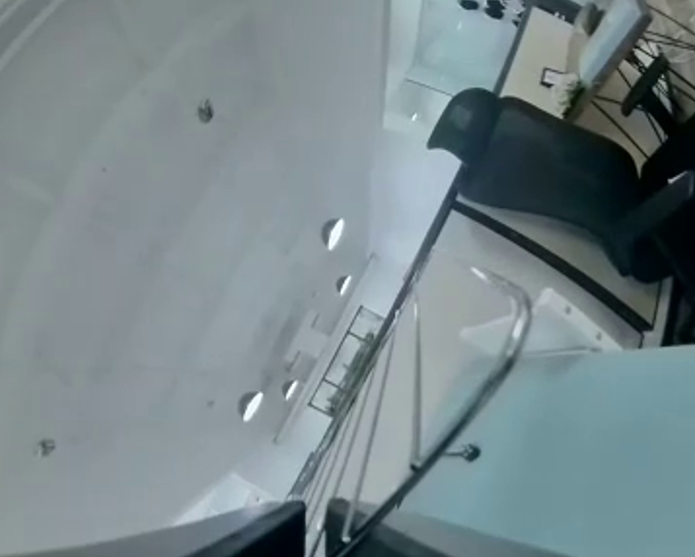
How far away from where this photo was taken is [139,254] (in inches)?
109.14

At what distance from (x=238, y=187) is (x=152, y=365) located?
2.73m

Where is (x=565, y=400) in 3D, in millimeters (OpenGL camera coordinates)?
(318, -155, -349)

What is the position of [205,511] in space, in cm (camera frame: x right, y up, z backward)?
(-277.3, -444.5, -411.6)

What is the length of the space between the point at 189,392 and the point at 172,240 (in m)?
2.64

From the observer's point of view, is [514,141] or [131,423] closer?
[514,141]

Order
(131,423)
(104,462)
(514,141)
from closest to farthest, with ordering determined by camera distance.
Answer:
(514,141), (104,462), (131,423)

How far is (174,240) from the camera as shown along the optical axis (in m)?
3.21

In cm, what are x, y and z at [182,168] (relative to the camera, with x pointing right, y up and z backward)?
(-175.6, 128.4, -295.6)

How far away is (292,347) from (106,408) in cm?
445.3

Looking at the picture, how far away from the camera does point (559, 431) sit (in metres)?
0.32

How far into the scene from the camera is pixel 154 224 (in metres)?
2.86

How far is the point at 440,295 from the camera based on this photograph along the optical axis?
0.91 meters

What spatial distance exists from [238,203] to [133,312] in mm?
2056

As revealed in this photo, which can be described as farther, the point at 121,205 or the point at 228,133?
the point at 228,133

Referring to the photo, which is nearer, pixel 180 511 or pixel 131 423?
pixel 180 511

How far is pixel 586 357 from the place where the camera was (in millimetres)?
355

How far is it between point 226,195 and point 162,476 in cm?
395.4

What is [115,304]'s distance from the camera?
2.62 metres

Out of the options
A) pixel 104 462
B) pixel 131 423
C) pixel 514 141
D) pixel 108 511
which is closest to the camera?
pixel 514 141

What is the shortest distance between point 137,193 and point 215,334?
2.77 meters

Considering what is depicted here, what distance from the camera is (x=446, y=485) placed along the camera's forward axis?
0.49 m

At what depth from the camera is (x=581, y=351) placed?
14.90 inches
